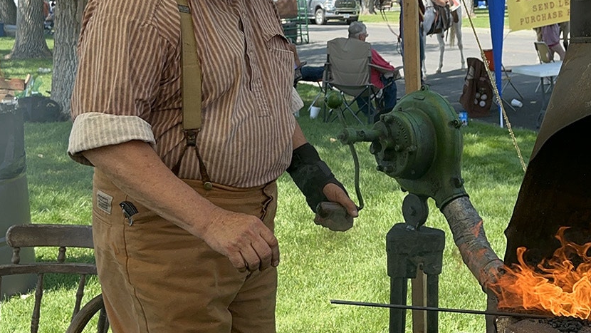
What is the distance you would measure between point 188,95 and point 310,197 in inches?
28.2

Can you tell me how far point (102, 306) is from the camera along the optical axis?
8.85ft

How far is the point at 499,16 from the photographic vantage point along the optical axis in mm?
9589

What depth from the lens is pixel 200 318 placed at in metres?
2.41

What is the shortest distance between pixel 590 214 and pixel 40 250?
156 inches

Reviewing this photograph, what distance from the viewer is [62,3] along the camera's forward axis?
11.2m

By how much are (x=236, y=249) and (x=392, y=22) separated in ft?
107

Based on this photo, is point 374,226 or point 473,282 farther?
point 374,226

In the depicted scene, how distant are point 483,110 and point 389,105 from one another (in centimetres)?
120

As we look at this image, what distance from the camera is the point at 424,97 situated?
113 inches

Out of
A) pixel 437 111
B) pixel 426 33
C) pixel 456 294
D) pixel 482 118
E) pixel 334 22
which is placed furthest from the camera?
pixel 334 22

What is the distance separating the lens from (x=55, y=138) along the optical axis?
33.4 feet

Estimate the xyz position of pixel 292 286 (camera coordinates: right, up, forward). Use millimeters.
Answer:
(-12, -691, 5232)

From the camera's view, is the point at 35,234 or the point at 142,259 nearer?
the point at 142,259

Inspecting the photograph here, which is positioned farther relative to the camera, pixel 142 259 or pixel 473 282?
pixel 473 282

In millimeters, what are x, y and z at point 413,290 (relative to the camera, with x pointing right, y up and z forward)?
(453, -475, 3403)

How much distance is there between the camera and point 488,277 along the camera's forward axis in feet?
9.06

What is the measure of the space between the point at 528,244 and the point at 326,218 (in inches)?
29.4

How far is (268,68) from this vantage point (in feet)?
8.24

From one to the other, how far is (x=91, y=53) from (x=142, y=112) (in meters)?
0.18

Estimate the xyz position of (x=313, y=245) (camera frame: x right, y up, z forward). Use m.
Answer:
(0.12, -0.52, 5.92)

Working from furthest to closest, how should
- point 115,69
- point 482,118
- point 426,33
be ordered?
point 426,33 → point 482,118 → point 115,69

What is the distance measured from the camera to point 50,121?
451 inches
